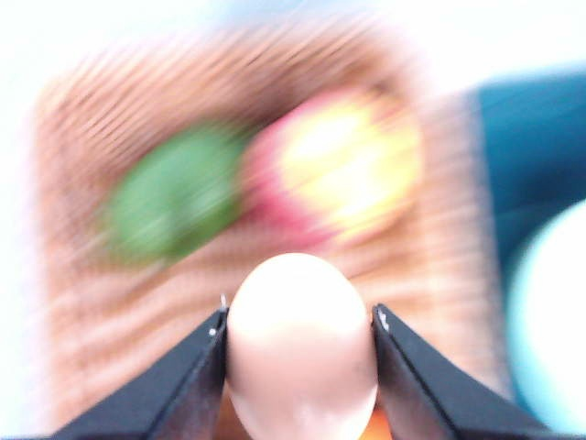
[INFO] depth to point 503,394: 0.244m
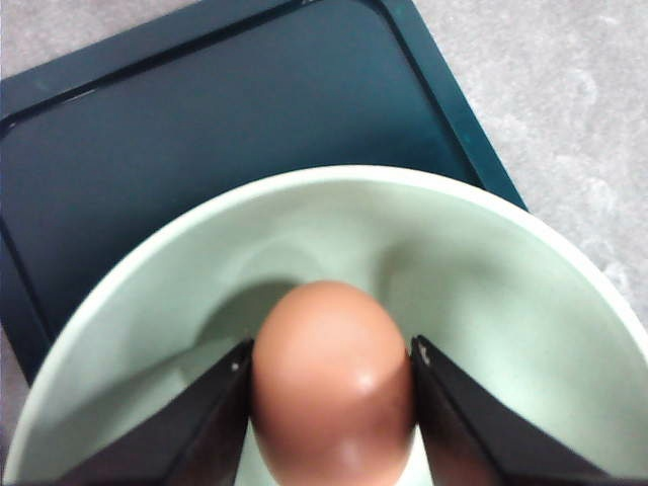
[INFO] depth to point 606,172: 0.166m
